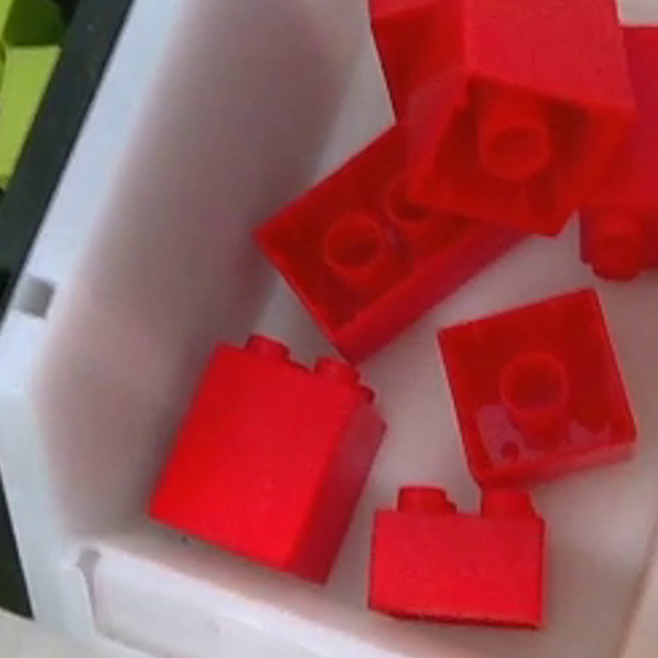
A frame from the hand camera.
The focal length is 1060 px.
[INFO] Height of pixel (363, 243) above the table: 2 centimeters
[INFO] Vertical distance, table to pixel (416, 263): 2 centimeters
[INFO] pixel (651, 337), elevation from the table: 0 centimeters
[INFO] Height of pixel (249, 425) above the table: 3 centimeters
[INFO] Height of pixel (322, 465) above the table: 3 centimeters
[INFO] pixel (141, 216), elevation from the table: 7 centimeters
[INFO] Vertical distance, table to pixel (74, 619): 4 centimeters
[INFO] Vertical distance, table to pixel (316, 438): 3 centimeters
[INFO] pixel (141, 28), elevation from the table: 8 centimeters
